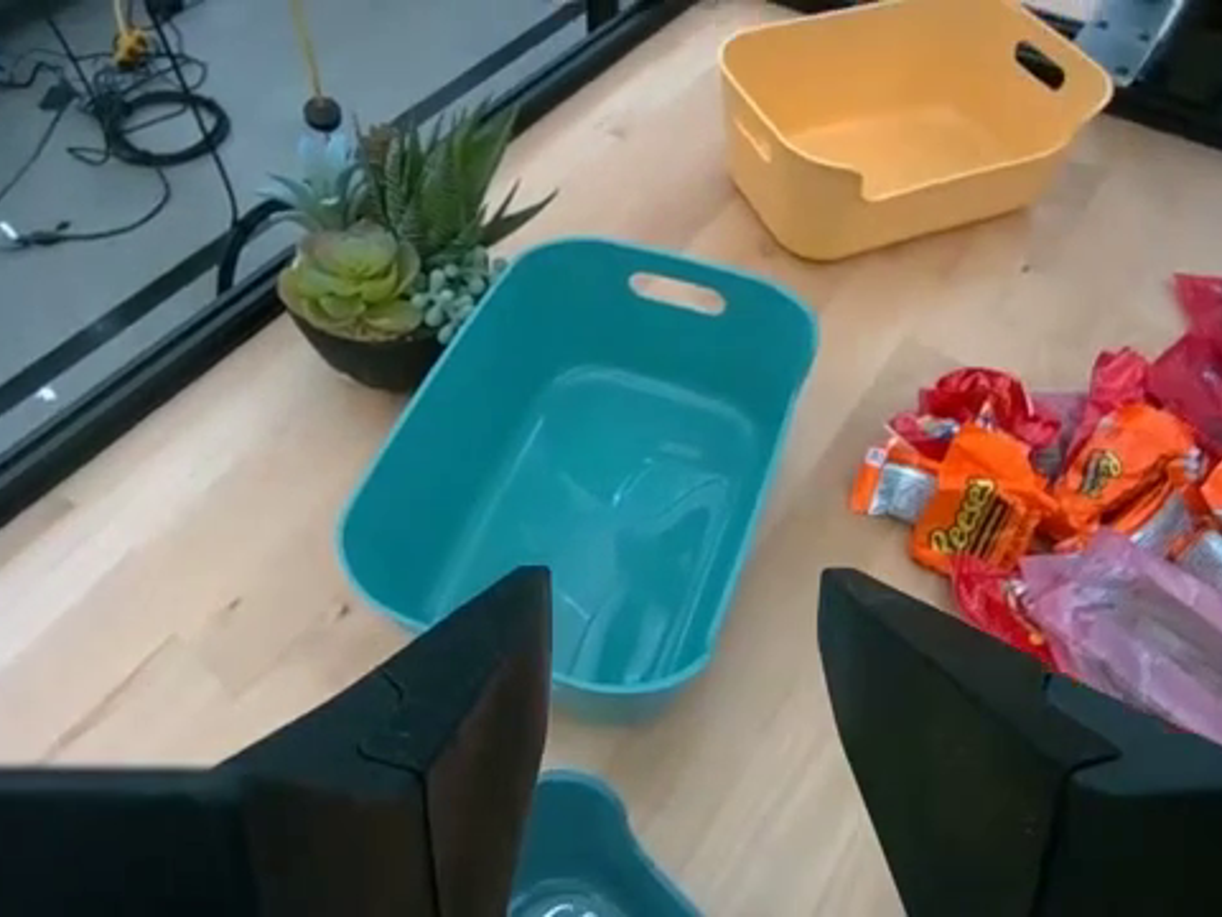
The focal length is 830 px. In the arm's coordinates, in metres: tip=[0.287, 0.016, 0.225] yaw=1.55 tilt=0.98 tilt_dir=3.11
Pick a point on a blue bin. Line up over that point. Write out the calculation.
Blue bin: pixel (576, 459)
Going straight down, the gripper lands at: (646, 872)
Offset right in the image: about -0.030 m
Offset up in the image: about 0.193 m
Image right, in the arm's axes = (cos(yaw), sin(yaw)) = (cos(1.55), sin(1.55)) = (0.021, 1.000)
Image up, in the arm's axes = (-sin(yaw), cos(yaw)) = (-1.000, 0.021)
Move = offset right * image right + offset up * image up = -0.030 * (0.021, 1.000) + 0.193 * (-1.000, 0.021) = (-0.194, -0.026) m
New position = tip + move = (0.287, 0.016) + (-0.194, -0.026) = (0.093, -0.010) m
Distance to move = sqrt((-0.194)^2 + (-0.026)^2) = 0.196 m
Lined up before the move (within 0.02 m)? 0.196 >= 0.02, so no
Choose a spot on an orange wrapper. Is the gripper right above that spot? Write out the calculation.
Orange wrapper: pixel (989, 505)
Going straight down, the gripper lands at: (646, 872)
Offset right in the image: about 0.150 m
Offset up in the image: about 0.146 m
Image right, in the arm's axes = (cos(yaw), sin(yaw)) = (cos(1.55), sin(1.55)) = (0.021, 1.000)
Image up, in the arm's axes = (-sin(yaw), cos(yaw)) = (-1.000, 0.021)
Move = offset right * image right + offset up * image up = 0.150 * (0.021, 1.000) + 0.146 * (-1.000, 0.021) = (-0.143, 0.153) m
New position = tip + move = (0.287, 0.016) + (-0.143, 0.153) = (0.144, 0.169) m
Distance to move = sqrt((-0.143)^2 + 0.153^2) = 0.209 m
Lined up (within 0.02 m)? 0.209 >= 0.02, so no
